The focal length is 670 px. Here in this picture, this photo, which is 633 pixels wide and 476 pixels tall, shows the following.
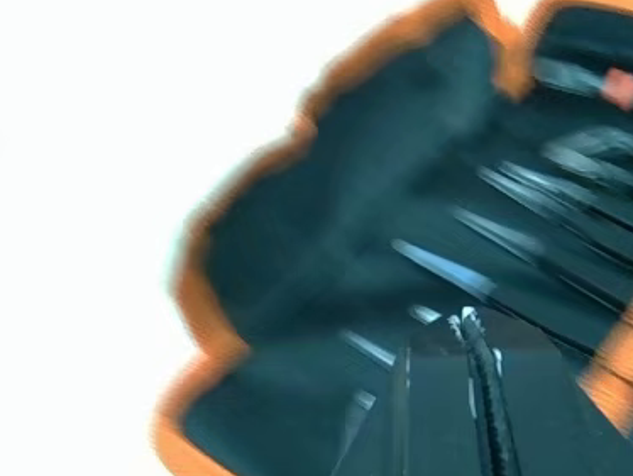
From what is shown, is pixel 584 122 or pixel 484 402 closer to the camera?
pixel 484 402

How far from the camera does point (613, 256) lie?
0.568 ft

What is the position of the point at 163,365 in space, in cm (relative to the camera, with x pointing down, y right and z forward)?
(3.6, -4.2, 18.9)

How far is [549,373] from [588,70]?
190 millimetres

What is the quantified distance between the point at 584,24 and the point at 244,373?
172mm

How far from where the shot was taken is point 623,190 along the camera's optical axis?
18.9 cm

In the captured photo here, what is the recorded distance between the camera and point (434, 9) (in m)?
0.251

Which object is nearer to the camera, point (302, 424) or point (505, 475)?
point (505, 475)

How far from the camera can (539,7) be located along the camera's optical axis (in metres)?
0.252

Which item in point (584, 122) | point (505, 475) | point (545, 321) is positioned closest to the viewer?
point (505, 475)

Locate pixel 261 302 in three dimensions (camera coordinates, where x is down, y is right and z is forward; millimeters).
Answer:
(19, -16, 200)

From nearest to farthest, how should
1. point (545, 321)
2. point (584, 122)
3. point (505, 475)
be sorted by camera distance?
1. point (505, 475)
2. point (545, 321)
3. point (584, 122)

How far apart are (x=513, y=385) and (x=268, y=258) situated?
0.142 metres

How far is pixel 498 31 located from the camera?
0.253 m

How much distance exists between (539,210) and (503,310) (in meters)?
0.038

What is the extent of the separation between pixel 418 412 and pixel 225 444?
11.4 centimetres

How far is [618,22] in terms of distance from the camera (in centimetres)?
23.0

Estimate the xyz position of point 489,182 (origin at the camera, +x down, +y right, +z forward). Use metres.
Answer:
(-0.018, 0.055, 0.208)

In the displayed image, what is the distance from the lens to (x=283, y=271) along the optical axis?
203 mm

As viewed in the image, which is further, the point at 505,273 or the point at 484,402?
the point at 505,273

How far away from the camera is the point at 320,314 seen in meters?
0.193

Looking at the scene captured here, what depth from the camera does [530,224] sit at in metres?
0.191

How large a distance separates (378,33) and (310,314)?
0.109 meters
